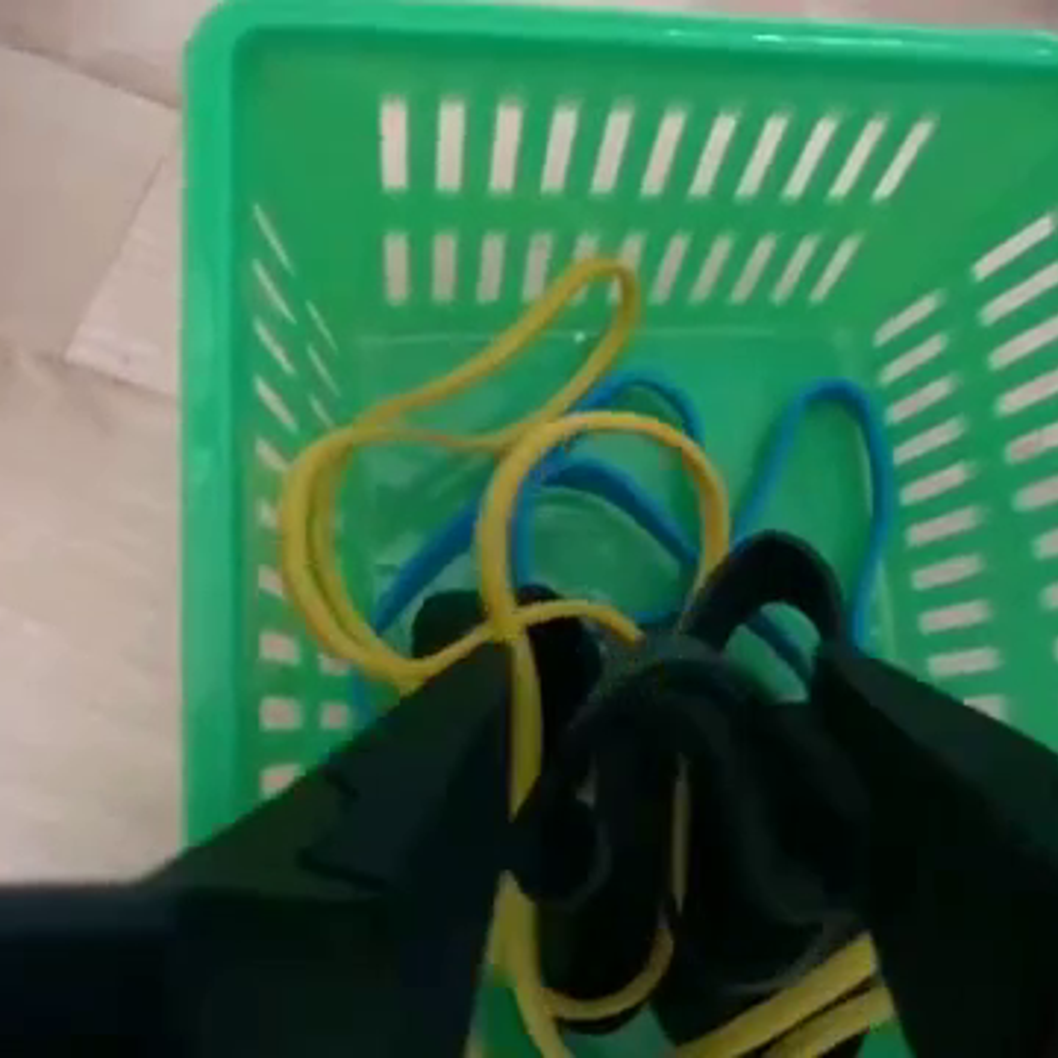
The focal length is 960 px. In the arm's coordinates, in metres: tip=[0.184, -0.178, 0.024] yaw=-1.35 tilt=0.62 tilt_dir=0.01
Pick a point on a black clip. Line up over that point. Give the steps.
Black clip: pixel (750, 601)
Going straight down, the gripper lands at: (672, 688)
Gap right in the image: about 0.014 m
Gap up in the image: about 0.012 m
Image right, in the arm's axes = (cos(yaw), sin(yaw)) = (cos(-1.35), sin(-1.35)) = (0.219, -0.976)
Image up, in the arm's axes = (-sin(yaw), cos(yaw)) = (0.976, 0.219)
Move = gap right * image right + gap up * image up = 0.014 * (0.219, -0.976) + 0.012 * (0.976, 0.219) = (0.015, -0.011) m
Target = tip + move = (0.184, -0.178) + (0.015, -0.011) = (0.199, -0.189) m
Length of the move = sqrt(0.015^2 + (-0.011)^2) = 0.019 m
Already lined up (within 0.02 m)? 0.019 < 0.02, so yes
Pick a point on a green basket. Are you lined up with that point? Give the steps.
Green basket: pixel (680, 442)
Going straight down, the gripper lands at: (672, 688)
Gap right in the image: about 0.006 m
Gap up in the image: about 0.037 m
Image right, in the arm's axes = (cos(yaw), sin(yaw)) = (cos(-1.35), sin(-1.35)) = (0.219, -0.976)
Image up, in the arm's axes = (-sin(yaw), cos(yaw)) = (0.976, 0.219)
Move = gap right * image right + gap up * image up = 0.006 * (0.219, -0.976) + 0.037 * (0.976, 0.219) = (0.037, 0.002) m
Target = tip + move = (0.184, -0.178) + (0.037, 0.002) = (0.221, -0.176) m
Length of the move = sqrt(0.037^2 + 0.002^2) = 0.037 m
Lined up (within 0.02 m)? 0.037 >= 0.02, so no
